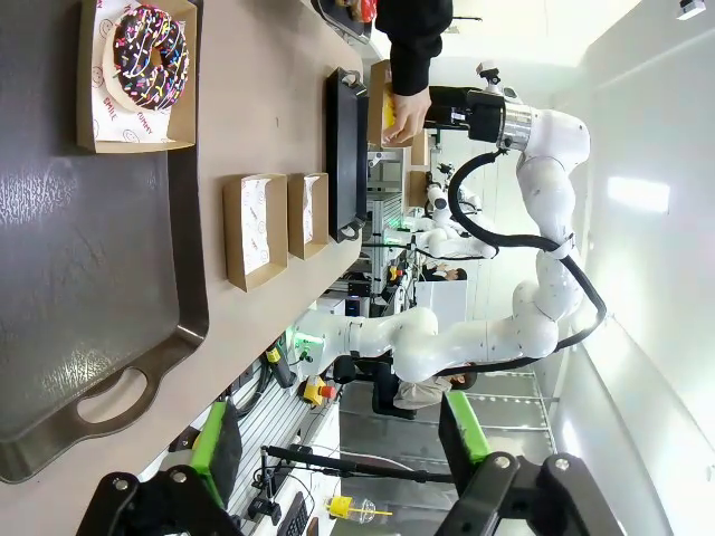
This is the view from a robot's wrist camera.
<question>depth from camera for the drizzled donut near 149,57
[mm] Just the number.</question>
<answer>252</answer>
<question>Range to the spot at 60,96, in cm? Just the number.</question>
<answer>22.1</answer>
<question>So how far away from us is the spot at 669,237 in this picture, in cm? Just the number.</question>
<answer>213.7</answer>
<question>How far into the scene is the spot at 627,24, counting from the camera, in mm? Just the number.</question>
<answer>2377</answer>
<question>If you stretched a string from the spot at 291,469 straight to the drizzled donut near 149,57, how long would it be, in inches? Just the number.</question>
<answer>39.7</answer>
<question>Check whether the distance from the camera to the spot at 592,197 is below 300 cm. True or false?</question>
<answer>false</answer>
